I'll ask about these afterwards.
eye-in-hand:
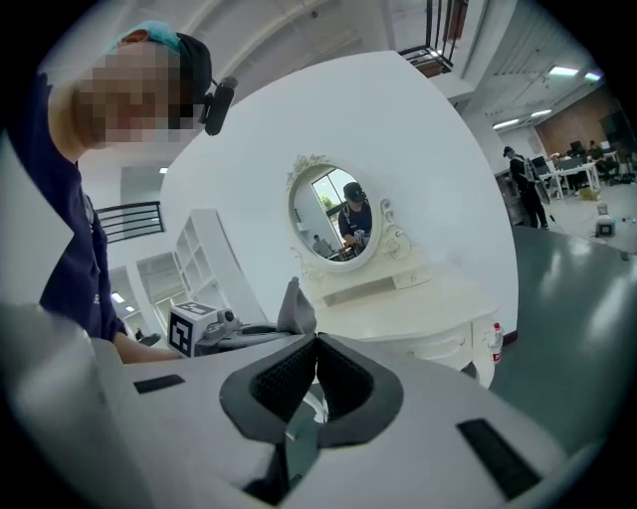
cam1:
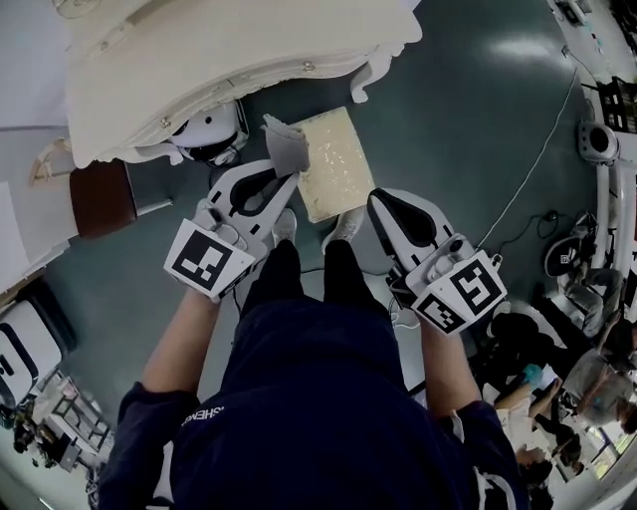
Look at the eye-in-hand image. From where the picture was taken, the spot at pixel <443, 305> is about 15.0 inches away.
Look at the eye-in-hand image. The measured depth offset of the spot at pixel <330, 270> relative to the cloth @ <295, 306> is 26.8 inches.
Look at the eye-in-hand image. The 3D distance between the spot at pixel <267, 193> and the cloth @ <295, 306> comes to 37.5 inches.
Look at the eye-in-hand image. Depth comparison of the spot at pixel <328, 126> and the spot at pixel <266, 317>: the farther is the spot at pixel <266, 317>.
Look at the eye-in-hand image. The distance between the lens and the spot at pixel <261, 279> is 45.6 inches.
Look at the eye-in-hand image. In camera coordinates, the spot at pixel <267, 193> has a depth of 37.1 inches.
